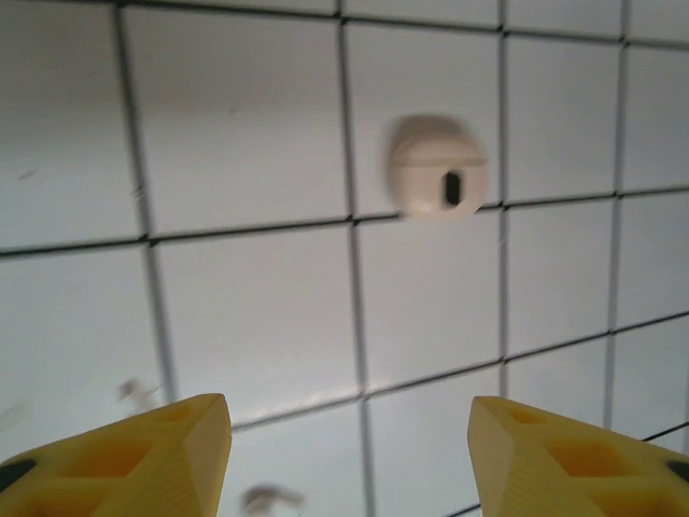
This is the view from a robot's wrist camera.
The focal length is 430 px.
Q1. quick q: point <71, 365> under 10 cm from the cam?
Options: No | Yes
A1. No

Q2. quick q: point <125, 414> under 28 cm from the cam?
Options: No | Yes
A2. Yes

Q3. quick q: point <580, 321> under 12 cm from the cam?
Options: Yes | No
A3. No

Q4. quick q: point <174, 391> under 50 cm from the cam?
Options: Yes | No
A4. Yes

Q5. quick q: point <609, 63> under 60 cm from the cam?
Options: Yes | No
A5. Yes

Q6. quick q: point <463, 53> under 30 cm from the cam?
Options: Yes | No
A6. Yes

